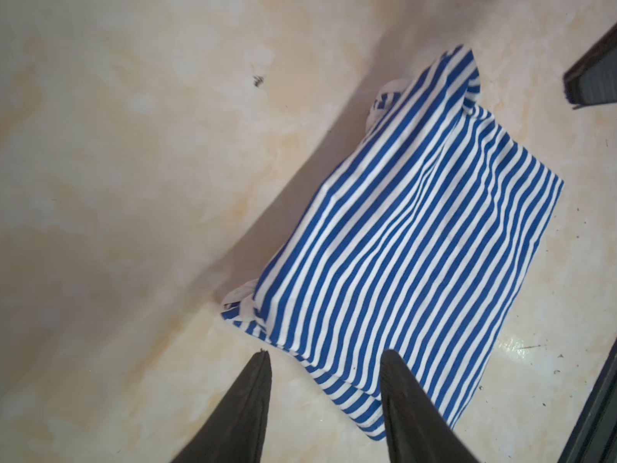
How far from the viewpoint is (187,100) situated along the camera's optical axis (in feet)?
0.582

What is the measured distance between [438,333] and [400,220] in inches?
3.67

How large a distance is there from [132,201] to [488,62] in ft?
1.029

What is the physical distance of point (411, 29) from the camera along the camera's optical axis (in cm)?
21.2

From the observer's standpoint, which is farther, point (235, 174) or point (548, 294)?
point (548, 294)

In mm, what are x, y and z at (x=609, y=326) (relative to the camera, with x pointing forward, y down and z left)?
(258, 94, -316)

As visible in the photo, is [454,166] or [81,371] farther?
[454,166]

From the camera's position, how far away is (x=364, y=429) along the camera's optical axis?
0.196 metres

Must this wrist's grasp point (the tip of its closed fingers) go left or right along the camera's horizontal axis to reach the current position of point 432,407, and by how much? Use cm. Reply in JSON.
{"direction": "right", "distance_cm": 2.8}

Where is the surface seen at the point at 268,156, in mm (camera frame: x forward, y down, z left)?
(188, -51, 28)

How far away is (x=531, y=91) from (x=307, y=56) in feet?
0.741

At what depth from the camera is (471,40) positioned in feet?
0.737

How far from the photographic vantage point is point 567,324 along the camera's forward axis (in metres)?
0.246

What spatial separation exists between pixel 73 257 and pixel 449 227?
0.833 feet

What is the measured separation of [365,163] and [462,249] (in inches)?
4.32

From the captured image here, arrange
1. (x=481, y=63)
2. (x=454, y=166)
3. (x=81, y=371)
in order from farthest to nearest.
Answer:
1. (x=481, y=63)
2. (x=454, y=166)
3. (x=81, y=371)

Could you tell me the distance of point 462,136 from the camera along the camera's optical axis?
0.194 metres

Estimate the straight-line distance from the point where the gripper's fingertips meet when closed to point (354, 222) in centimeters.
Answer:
8.8

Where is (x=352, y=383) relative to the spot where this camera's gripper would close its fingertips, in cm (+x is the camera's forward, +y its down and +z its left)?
(8.5, 5.0, -2.6)

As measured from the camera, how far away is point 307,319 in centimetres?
16.0

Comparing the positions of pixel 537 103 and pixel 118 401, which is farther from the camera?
pixel 537 103

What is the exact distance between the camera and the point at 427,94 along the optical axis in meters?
0.156

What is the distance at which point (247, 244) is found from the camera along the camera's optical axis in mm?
185

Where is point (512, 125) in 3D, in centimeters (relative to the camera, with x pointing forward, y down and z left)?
(23.3, -9.4, -19.5)

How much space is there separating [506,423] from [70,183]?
0.379m

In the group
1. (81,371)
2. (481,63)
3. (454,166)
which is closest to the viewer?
(81,371)

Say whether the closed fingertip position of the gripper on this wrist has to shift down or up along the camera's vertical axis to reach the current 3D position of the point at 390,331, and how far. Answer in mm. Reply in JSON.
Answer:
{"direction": "down", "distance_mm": 21}
